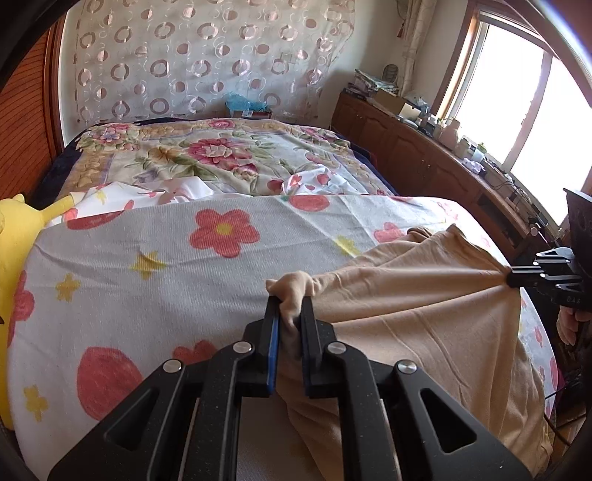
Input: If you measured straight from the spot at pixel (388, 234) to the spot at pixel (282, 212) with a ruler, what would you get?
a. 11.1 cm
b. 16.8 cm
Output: a.
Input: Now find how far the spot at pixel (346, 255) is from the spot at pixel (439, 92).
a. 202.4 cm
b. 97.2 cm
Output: a.
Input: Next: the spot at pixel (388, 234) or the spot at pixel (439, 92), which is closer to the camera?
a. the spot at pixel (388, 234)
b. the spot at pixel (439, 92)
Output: a.
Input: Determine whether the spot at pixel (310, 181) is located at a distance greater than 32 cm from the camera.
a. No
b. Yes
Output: b.
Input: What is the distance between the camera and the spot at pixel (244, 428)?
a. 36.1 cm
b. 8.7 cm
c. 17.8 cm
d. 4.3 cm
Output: b.
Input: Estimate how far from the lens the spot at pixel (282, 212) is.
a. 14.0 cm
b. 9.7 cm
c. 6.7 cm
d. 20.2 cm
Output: d.
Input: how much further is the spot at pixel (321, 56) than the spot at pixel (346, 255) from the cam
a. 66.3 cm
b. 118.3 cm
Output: b.
